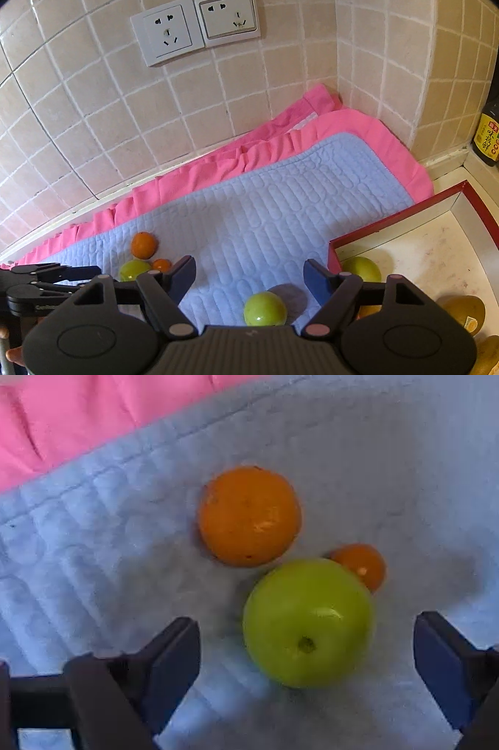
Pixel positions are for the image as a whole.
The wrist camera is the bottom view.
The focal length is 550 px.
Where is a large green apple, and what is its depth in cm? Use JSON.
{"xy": [308, 622], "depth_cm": 18.3}
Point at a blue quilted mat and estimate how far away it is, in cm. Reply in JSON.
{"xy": [25, 568], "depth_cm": 19.1}
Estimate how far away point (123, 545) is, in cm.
21.5
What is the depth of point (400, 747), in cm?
20.0
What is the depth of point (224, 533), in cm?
21.3
